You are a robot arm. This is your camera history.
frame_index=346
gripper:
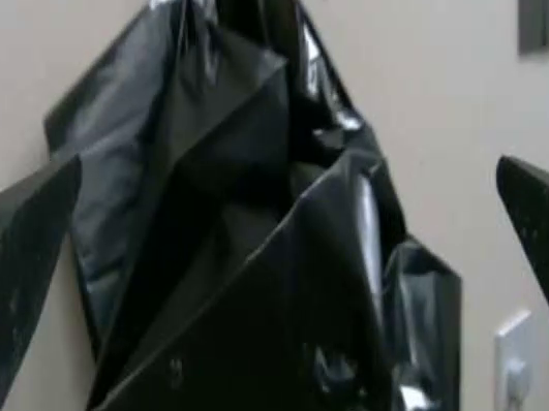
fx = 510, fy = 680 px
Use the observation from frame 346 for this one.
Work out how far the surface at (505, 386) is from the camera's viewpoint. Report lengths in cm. About 72.1 centimetres from the camera.
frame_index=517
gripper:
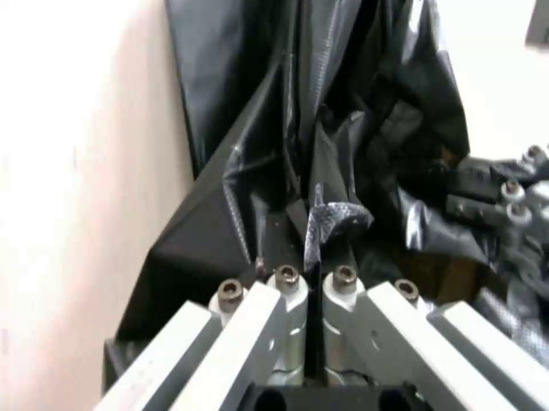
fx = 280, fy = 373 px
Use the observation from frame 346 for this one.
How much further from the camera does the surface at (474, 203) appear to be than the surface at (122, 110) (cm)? Roughly 33.2 centimetres.
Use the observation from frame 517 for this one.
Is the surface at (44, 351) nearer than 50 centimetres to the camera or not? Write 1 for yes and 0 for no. 1
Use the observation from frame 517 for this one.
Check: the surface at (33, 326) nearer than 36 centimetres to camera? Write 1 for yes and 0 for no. 1
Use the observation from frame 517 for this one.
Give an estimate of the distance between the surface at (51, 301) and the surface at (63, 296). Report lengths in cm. Looks like 0.9 centimetres.
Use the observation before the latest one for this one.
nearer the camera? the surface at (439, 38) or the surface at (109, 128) The surface at (109, 128) is nearer.
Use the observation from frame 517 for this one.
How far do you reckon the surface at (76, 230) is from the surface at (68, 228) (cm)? They're about 0.5 centimetres apart.
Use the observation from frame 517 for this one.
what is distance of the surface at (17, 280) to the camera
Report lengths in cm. 21.2 centimetres from the camera.
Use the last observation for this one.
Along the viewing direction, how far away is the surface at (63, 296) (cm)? I'd say 23.1 centimetres.
